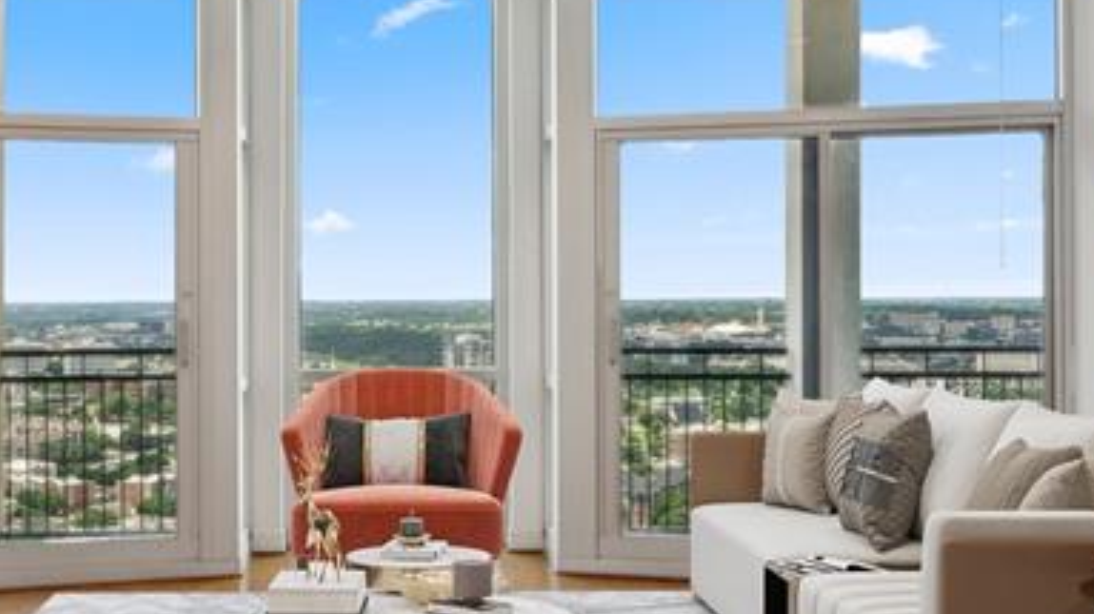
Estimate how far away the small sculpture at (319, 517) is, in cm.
439.1
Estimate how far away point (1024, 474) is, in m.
4.312
